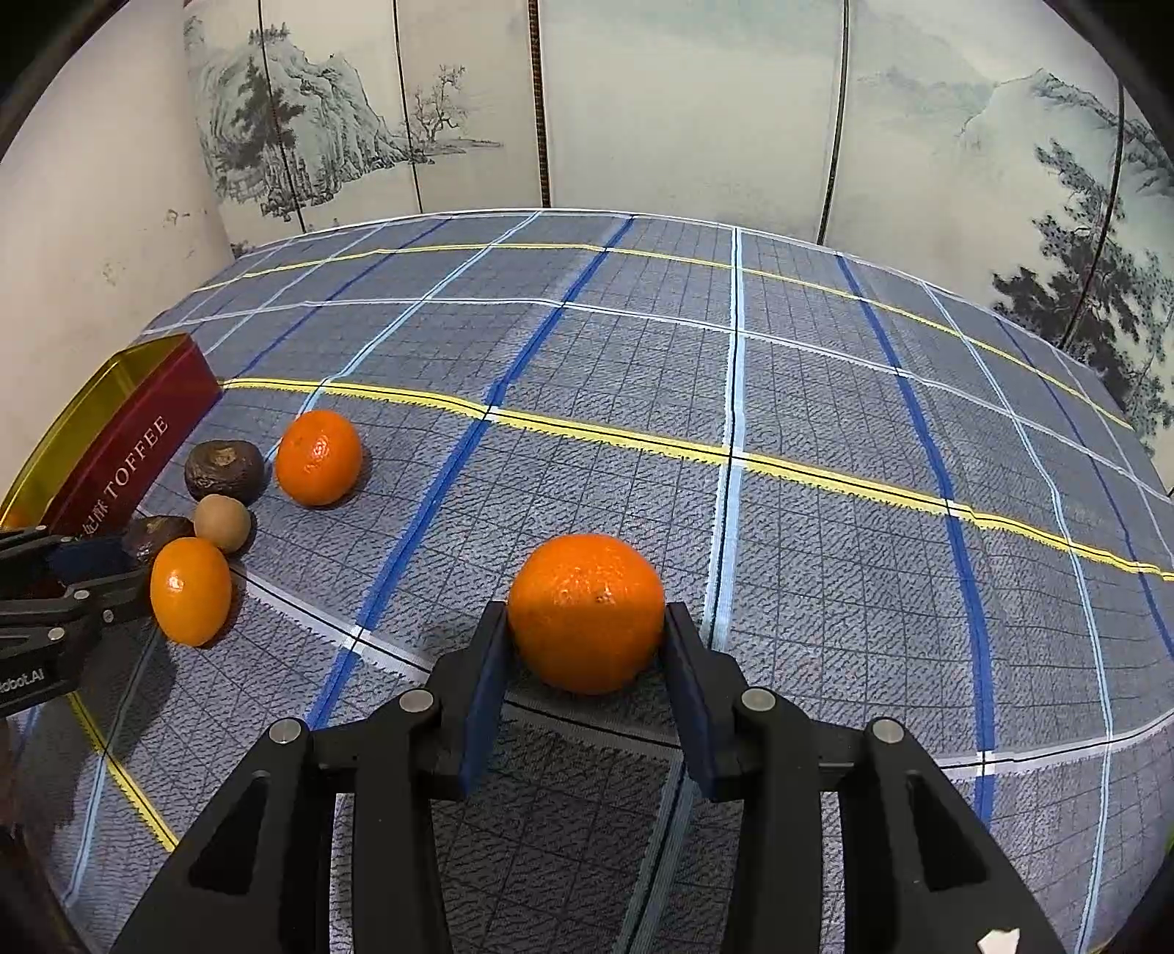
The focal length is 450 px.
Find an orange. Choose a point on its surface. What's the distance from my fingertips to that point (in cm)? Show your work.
Where the fingertips would meet: pixel (586, 622), depth ≈ 12.9 cm
Orange: pixel (585, 610), depth ≈ 9.8 cm
Ahead = object depth - fingertip depth = 9.8 - 12.9 = -3.1 cm
Right of the fingertips ≈ -0.1 cm
Down from the fingertips ≈ -1.1 cm
Distance = sqrt(ahead^2 + right^2 + down^2) = sqrt((-3.1)^2 + (-0.1)^2 + (-1.1)^2) = 3.3 cm
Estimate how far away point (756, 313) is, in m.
0.249
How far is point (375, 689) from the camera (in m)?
0.114
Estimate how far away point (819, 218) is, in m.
0.568
